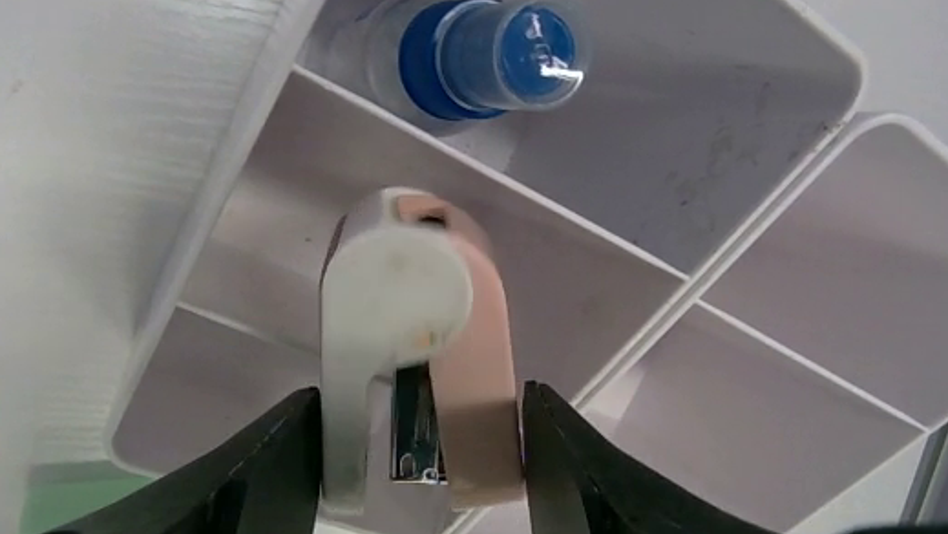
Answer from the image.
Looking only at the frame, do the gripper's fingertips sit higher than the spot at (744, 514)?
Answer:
yes
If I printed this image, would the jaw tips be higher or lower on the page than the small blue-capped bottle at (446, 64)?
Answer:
lower
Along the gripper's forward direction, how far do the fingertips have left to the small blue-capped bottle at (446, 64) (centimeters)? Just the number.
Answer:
3.8
